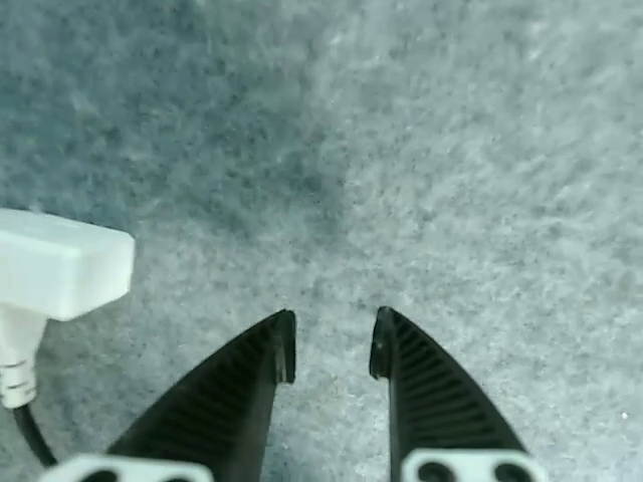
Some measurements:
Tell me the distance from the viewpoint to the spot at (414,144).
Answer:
approx. 13.9 centimeters
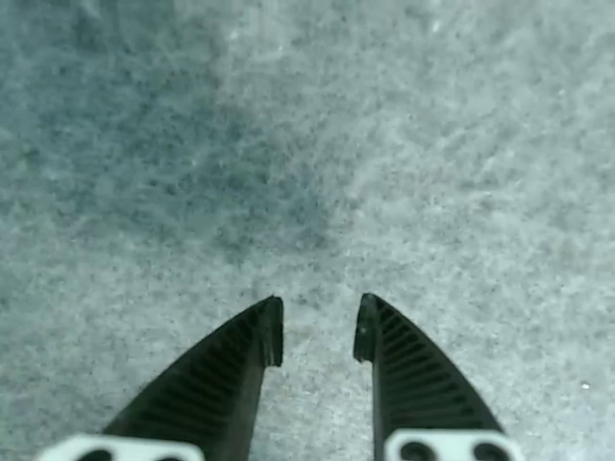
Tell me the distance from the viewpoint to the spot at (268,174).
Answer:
approx. 13.5 centimeters
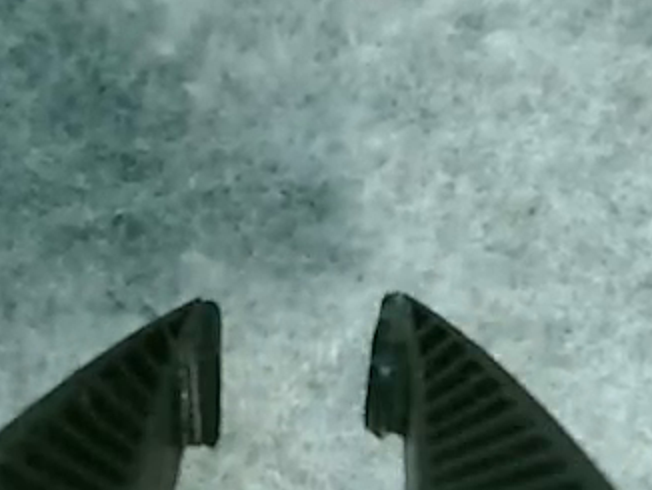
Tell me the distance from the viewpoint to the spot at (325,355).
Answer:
approx. 13.8 centimeters
